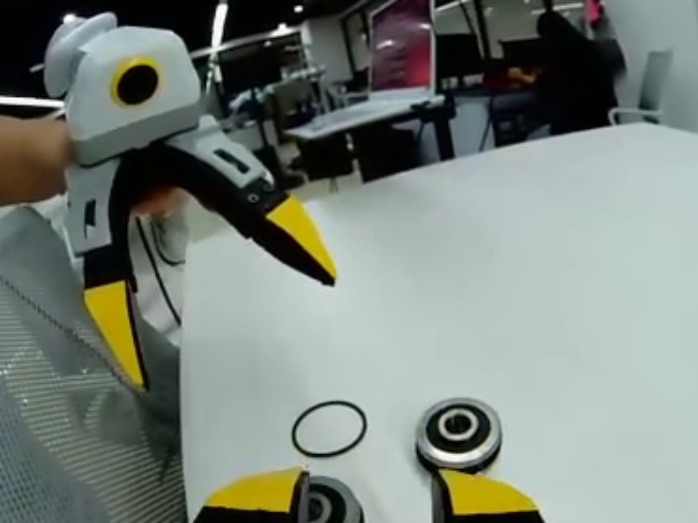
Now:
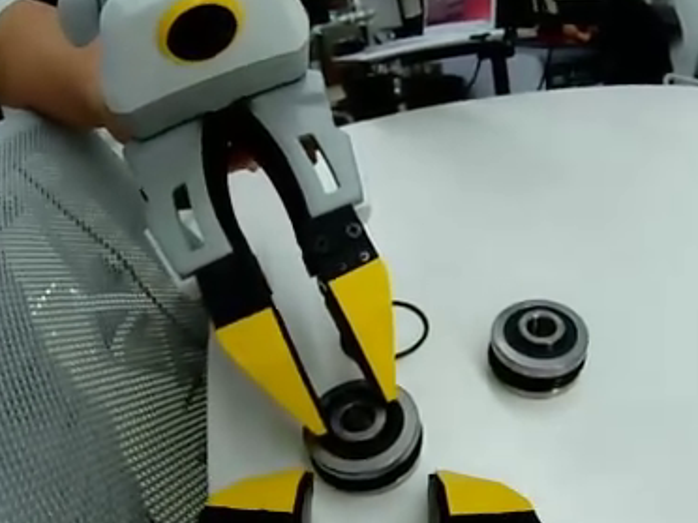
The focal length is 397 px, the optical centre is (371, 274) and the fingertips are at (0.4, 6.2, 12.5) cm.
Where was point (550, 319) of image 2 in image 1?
[466, 417]
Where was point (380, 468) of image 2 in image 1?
out of view
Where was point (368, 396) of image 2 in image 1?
[317, 489]
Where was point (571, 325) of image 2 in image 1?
[484, 419]
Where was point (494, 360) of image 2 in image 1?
[420, 456]
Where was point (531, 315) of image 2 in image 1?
[449, 414]
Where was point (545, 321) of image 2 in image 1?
[461, 419]
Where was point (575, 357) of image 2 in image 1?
[490, 445]
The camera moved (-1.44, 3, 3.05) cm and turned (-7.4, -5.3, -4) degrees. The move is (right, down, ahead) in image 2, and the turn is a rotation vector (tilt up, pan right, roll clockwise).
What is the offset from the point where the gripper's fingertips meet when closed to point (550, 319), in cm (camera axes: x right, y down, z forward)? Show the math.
In image 1: (466, 417)
Lens distortion: too large to triangulate
Depth ≈ 15.1 cm
Right of the camera ≈ 7.4 cm
Down from the camera ≈ 1.8 cm
Offset = (right, down, depth) - fingertips = (7.4, 1.8, 15.1) - (0.4, 6.2, 12.5) = (7.0, -4.4, 2.6) cm
Would closing now pinch that exact spot? no
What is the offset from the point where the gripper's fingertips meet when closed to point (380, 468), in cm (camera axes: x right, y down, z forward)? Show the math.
In image 1: out of view, so can't triangulate
Depth ≈ 11.6 cm
Right of the camera ≈ 0.3 cm
Down from the camera ≈ 6.2 cm
Offset = (right, down, depth) - fingertips = (0.3, 6.2, 11.6) - (0.4, 6.2, 12.5) = (-0.1, 0.0, -0.9) cm
Would closing now pinch that exact spot? yes
